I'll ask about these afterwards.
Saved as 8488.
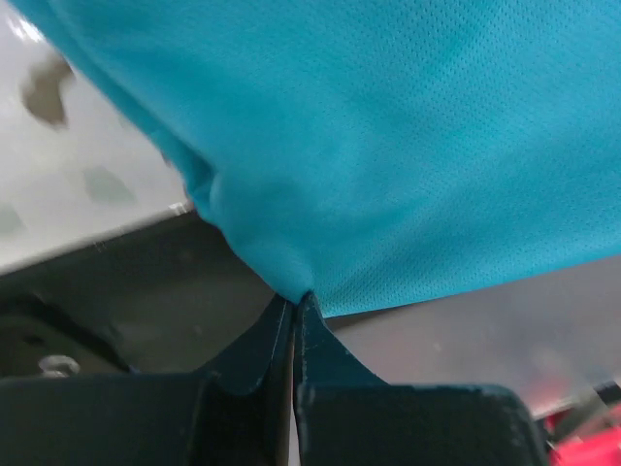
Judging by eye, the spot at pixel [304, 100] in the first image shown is 10.9cm from the camera.
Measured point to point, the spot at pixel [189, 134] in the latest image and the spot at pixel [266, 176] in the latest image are 2.6cm apart.
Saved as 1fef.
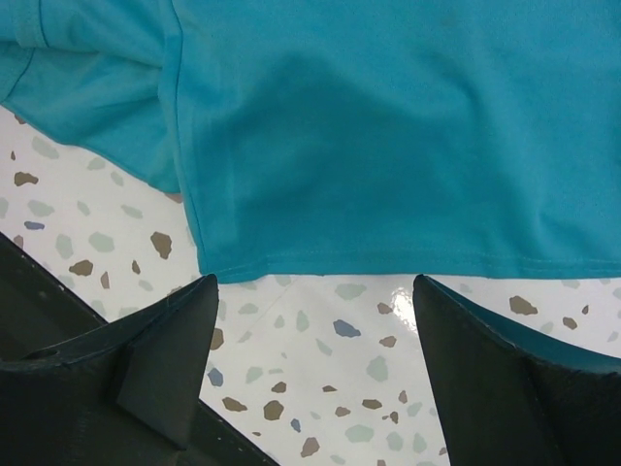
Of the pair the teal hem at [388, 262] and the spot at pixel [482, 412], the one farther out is the teal hem at [388, 262].
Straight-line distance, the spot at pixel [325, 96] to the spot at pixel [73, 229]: 20.8cm.
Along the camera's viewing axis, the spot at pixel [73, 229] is 27.3cm out.
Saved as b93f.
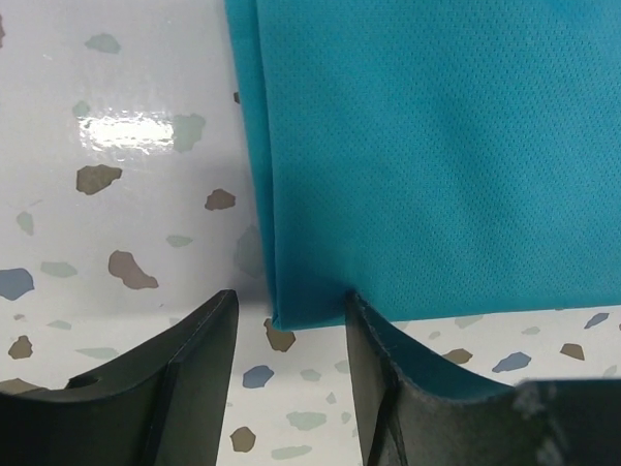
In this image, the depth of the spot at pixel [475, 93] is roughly 12.1cm.
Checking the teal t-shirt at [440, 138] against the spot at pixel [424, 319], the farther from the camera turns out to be the spot at pixel [424, 319].
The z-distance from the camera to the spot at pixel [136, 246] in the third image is 13.8cm.
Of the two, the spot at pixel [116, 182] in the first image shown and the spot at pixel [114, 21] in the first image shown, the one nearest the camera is the spot at pixel [114, 21] in the first image shown.
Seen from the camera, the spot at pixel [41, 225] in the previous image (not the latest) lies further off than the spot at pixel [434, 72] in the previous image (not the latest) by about 9.0cm.
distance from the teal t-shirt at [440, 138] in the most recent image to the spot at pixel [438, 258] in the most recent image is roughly 4.4cm
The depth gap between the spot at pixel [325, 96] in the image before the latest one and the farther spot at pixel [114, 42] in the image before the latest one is 3.1cm.
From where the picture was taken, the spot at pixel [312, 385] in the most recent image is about 18.3cm away.
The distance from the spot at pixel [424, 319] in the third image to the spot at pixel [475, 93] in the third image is 8.7cm.
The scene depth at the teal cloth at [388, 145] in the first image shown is 12.4cm.
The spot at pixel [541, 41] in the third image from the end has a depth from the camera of 11.1cm.
